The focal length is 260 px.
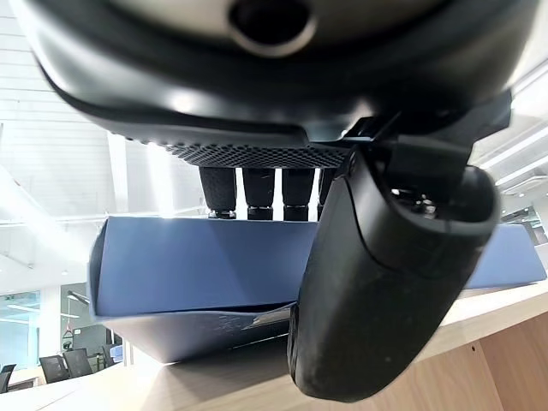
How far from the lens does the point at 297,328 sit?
0.083 m

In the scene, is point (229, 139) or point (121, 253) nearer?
point (229, 139)

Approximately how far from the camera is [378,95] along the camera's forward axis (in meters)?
0.048

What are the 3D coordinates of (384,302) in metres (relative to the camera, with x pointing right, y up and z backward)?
(0.022, -0.020, -0.061)

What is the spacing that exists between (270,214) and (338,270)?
8.2 centimetres

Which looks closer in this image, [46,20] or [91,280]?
[46,20]

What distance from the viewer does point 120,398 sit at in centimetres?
12.2

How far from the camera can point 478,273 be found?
0.148 meters

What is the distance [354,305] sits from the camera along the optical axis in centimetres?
6.3

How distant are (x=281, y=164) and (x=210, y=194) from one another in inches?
2.18

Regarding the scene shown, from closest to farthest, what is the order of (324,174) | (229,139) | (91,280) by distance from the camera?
(229,139) → (91,280) → (324,174)

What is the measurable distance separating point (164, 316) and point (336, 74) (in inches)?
3.41

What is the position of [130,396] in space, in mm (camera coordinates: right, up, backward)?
(-74, -85, -122)

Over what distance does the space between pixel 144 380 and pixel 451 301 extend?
0.170 metres

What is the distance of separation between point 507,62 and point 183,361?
204 mm

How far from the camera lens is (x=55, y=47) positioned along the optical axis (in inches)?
1.66

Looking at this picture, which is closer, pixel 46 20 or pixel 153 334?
pixel 46 20

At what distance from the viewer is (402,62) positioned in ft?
0.141

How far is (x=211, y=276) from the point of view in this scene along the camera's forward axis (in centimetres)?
9.4

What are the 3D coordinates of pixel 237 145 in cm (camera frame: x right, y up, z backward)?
(-1.3, 1.8, -6.7)

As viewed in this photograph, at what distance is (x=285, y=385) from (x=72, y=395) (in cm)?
13.7

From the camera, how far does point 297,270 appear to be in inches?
4.10

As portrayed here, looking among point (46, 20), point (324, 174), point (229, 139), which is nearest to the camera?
point (46, 20)
